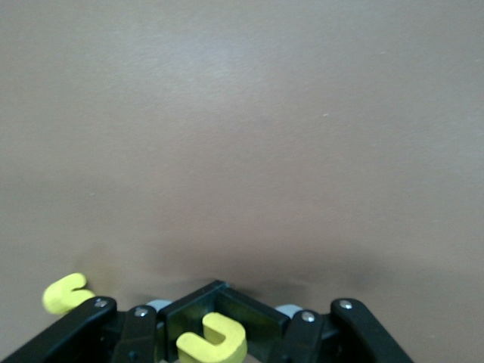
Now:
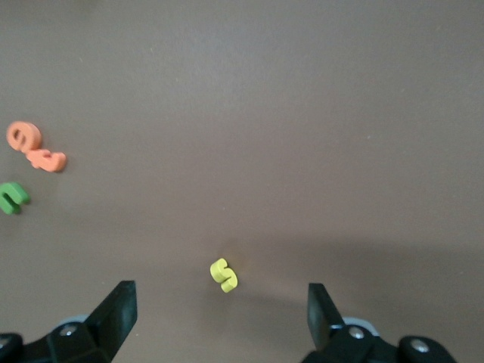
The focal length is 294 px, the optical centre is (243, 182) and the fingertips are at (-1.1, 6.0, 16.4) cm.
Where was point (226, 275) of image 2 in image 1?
[74, 301]
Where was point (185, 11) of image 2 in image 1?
out of view
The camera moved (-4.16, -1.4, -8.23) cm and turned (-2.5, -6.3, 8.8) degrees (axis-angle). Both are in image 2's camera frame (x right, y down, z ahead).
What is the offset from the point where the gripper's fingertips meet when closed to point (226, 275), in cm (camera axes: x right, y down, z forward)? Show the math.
Same point in image 1: (74, 301)
Lens distortion: small
Corrected for the turn = (74, 301) rotated by (2.5, 6.3, -8.8) degrees = (134, 301)
Parallax in x = 134 - 226 = -92 px
Pixels from centre = 134 - 243 = -109 px
Depth = (focal length · move right - pixels from centre · move ahead) / parallax = (294 · (-4.16) - (-109) · (-8.23)) / (-92) = (-1223.04 - 897.07) / (-92) = -2120.11 / (-92) = 23.0 cm
Right of the camera = (x - centre x) · depth / focal length = (226 - 243) · 23.0 / 294 = -1.3 cm
Down from the camera = (y - centre y) · depth / focal length = (275 - 182) · 23.0 / 294 = 7.3 cm
Offset = (right, down, depth) - fingertips = (-1.3, 7.3, 23.0) - (-1.1, 6.0, 16.4) = (-0.2, 1.3, 6.6) cm
Would the fingertips close on that exact spot? no
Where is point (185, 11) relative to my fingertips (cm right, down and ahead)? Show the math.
Same point in image 1: out of view, so can't triangulate
Depth by eye ≈ 23.2 cm
Right of the camera ≈ -4.7 cm
Down from the camera ≈ -13.7 cm
Offset = (right, down, depth) - fingertips = (-4.7, -13.7, 23.2) - (-1.1, 6.0, 16.4) = (-3.6, -19.7, 6.8) cm
Would the fingertips close on that exact spot? no
